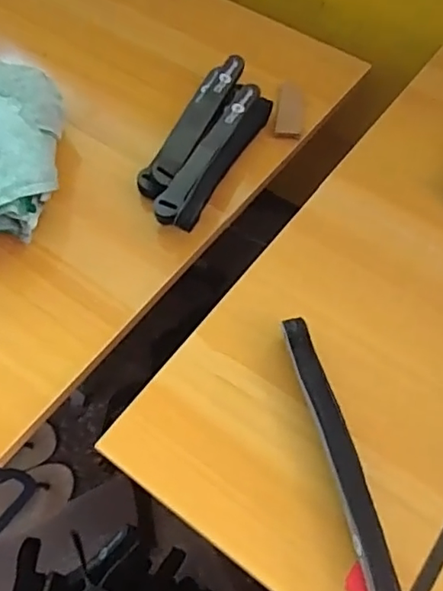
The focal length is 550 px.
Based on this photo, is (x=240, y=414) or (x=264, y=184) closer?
(x=240, y=414)

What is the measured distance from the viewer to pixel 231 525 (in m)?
0.377

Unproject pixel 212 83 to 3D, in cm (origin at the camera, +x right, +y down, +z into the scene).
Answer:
(-1.0, -23.1, 60.1)

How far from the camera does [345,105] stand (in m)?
0.842

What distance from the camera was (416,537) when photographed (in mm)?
355

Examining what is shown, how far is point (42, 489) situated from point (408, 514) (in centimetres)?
67.4

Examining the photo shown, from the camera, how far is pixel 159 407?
40.7 cm

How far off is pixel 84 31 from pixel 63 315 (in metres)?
0.452

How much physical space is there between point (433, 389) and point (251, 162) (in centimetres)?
30.4

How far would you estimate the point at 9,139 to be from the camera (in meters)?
0.508

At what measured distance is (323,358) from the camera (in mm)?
425

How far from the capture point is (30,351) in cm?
47.3

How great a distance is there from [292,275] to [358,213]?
0.293ft

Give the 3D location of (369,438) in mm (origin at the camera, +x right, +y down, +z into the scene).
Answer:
(105, 102, 391)

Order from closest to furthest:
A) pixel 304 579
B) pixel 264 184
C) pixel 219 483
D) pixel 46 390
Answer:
pixel 304 579 < pixel 219 483 < pixel 46 390 < pixel 264 184

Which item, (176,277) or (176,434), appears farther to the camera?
(176,277)

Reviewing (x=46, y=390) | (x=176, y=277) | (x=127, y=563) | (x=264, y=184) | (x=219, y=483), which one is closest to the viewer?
(x=219, y=483)

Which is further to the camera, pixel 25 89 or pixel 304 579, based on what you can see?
pixel 25 89

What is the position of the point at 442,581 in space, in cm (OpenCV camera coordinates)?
(13.8, 17.8, 34.2)

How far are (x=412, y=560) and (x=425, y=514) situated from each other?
0.031 metres

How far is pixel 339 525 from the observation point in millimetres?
367

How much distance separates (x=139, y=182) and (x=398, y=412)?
1.073 ft

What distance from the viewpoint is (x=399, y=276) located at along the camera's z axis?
45.8cm
